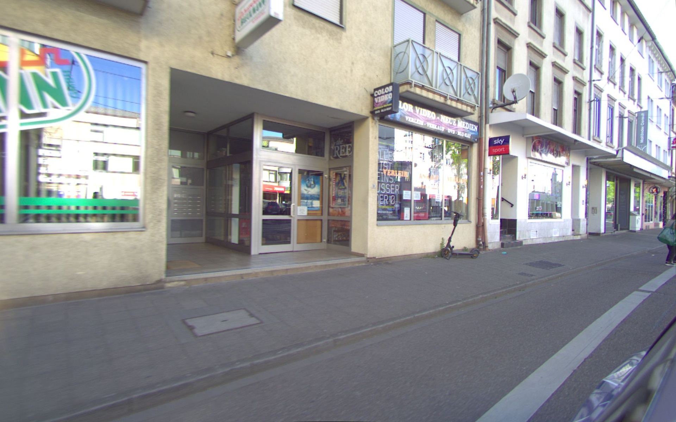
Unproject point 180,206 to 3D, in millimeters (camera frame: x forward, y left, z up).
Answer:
(9439, 4140, 18)

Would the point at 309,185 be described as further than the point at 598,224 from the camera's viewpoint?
No

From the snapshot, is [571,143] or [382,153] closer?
[382,153]

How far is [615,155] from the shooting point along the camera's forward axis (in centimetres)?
1749

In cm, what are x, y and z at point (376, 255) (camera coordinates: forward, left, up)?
(793, -98, -106)

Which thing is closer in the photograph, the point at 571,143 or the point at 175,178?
the point at 175,178

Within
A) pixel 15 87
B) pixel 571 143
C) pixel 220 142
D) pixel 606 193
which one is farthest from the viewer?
pixel 606 193

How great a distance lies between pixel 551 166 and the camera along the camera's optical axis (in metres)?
14.9

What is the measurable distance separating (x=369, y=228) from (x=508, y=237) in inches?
266

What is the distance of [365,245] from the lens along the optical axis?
7.85 metres

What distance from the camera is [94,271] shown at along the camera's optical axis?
4642 millimetres

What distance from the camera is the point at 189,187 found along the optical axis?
9.60 metres

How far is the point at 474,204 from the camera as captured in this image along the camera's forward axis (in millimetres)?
10560

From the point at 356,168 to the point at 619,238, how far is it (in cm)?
1675

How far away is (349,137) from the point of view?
333 inches

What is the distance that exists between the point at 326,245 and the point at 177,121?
15.7 ft

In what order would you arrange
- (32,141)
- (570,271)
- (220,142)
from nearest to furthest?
(32,141), (570,271), (220,142)

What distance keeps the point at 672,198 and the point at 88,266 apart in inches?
1696

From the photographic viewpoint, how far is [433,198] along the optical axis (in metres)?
9.96

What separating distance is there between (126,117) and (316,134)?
528cm

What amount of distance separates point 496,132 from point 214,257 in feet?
30.8

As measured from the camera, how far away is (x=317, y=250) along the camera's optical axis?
340 inches

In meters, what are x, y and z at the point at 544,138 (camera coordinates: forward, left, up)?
(13.25, -8.02, 2.49)
